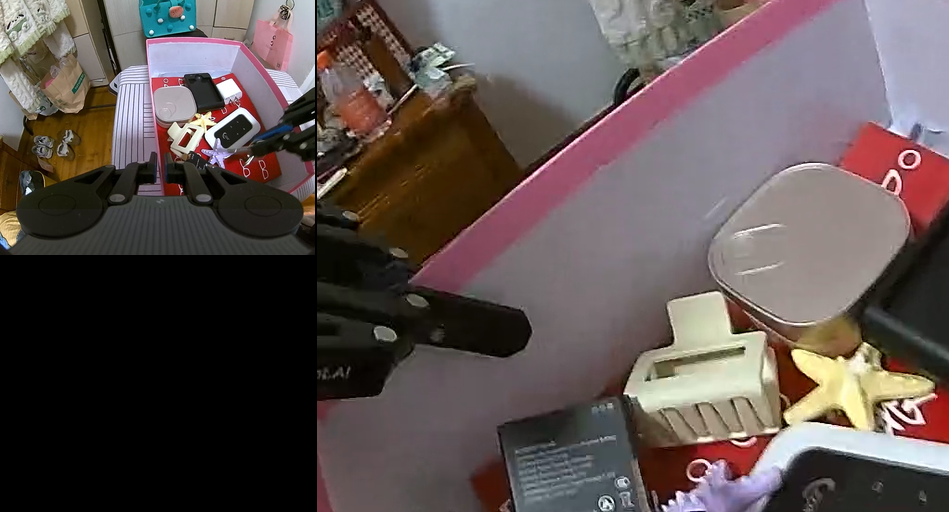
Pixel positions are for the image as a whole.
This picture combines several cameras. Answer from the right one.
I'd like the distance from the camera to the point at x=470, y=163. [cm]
115.1 centimeters.
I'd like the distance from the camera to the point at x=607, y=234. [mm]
266 millimeters.
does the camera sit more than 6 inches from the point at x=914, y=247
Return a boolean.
True
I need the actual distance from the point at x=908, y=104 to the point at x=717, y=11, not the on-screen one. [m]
0.794 meters.
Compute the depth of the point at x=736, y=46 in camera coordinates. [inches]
10.3 inches.
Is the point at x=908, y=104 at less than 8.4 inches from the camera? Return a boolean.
False
